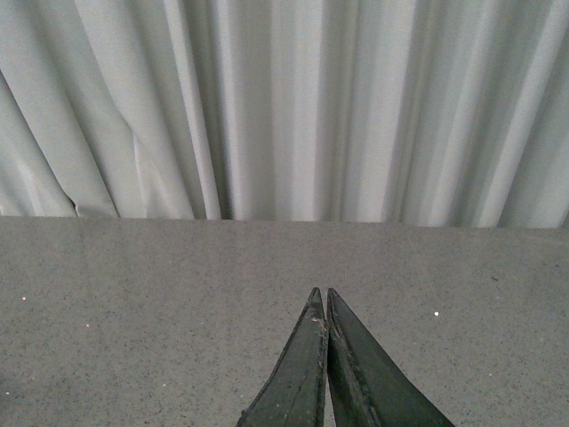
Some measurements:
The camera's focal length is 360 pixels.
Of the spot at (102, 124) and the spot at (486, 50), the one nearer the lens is the spot at (486, 50).
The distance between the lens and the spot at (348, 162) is 68 centimeters.
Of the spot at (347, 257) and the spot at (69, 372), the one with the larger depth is the spot at (347, 257).
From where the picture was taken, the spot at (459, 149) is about 61 centimeters away.
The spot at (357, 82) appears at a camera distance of 60 centimeters.
